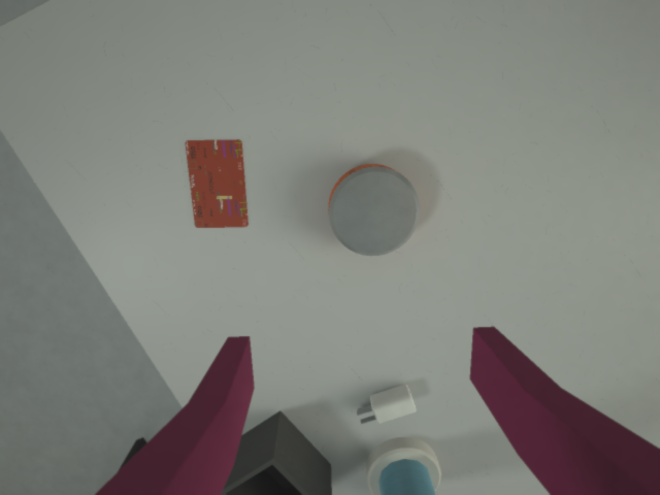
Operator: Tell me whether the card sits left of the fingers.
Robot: Yes.
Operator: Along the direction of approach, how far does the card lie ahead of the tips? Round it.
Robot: 12 inches.
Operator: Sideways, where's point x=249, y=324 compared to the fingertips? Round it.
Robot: Left by 4 inches.
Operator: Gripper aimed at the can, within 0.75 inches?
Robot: No.
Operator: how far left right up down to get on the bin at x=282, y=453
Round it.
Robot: Left by 2 inches, down by 10 inches.
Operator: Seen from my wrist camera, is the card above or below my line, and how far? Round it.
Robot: Up by 1 inch.
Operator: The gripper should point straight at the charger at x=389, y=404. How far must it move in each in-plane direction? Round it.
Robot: Right by 2 inches, down by 9 inches.
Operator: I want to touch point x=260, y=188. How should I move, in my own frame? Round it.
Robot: Left by 3 inches, up by 1 inch, forward by 12 inches.
